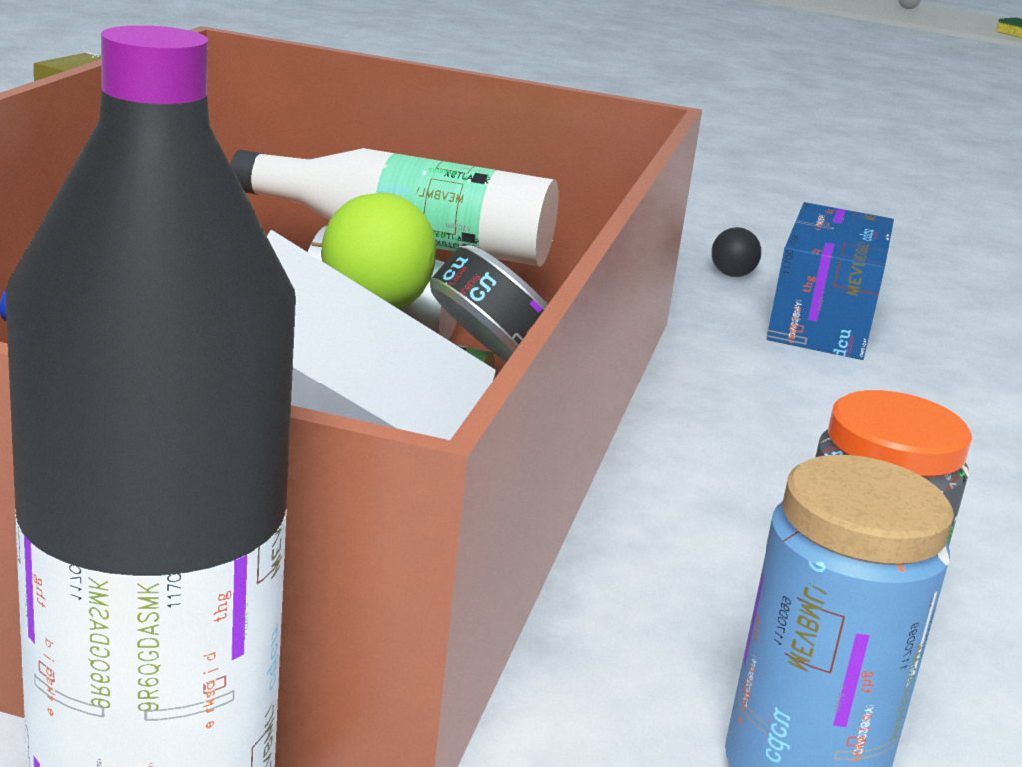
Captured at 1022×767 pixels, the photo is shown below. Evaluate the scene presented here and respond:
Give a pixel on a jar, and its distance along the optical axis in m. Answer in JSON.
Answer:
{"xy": [839, 616], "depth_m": 0.549}

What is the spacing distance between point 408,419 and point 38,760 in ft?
0.98

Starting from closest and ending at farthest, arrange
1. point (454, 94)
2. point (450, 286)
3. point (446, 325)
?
point (450, 286), point (446, 325), point (454, 94)

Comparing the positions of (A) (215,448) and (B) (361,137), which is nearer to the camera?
(A) (215,448)

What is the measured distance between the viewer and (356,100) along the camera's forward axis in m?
1.08

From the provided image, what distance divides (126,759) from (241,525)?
0.297 feet

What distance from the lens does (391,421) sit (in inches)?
28.60

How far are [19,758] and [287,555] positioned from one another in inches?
6.09

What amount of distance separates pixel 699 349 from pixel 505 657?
44.6cm

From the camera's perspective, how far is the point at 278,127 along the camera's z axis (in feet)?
3.64

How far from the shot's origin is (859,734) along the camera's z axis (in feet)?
1.87

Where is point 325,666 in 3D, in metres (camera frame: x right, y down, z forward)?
(-0.072, 0.110, 0.546)

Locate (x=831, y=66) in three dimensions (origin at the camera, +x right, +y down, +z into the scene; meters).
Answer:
(0.491, -0.485, 2.149)

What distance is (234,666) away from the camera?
464 mm

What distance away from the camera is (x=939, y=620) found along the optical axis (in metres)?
0.75

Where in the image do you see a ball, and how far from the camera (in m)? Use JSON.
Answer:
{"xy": [736, 252], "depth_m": 1.189}

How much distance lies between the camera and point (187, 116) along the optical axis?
406 millimetres

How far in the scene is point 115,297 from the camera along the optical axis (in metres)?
0.40

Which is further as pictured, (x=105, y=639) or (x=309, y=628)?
(x=309, y=628)
